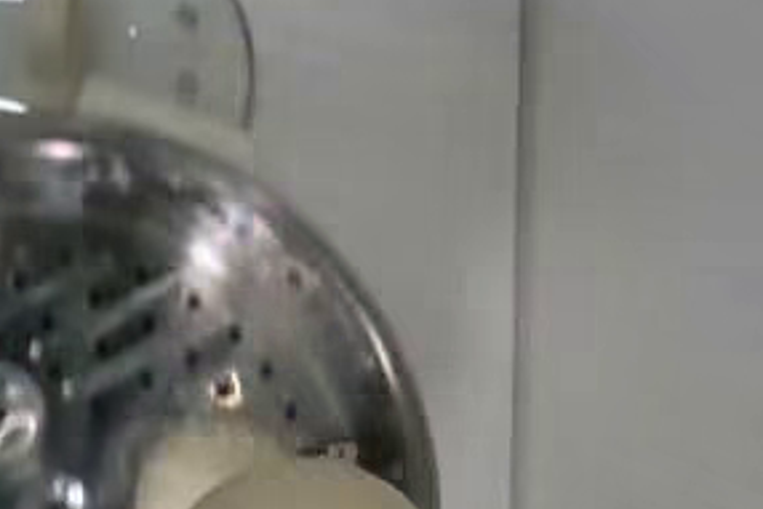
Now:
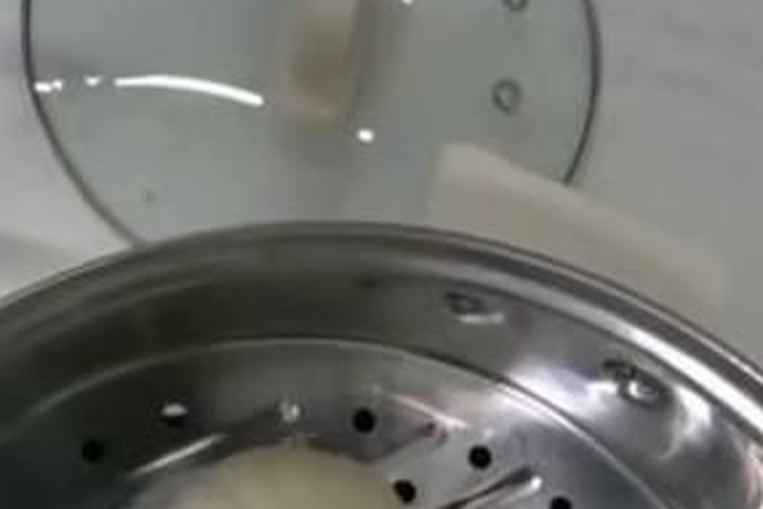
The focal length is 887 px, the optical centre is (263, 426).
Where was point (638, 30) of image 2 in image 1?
[280, 39]
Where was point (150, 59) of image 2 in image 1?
out of view
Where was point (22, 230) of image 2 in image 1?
out of view
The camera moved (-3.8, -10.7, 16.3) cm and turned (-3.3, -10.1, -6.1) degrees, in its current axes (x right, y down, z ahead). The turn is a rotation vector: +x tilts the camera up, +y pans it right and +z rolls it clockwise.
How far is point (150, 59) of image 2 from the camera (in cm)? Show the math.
Same point in image 1: out of view, so can't triangulate
Depth ≈ 43.0 cm
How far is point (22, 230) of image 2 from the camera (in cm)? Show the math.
Same point in image 1: out of view, so can't triangulate
Depth ≈ 41.0 cm
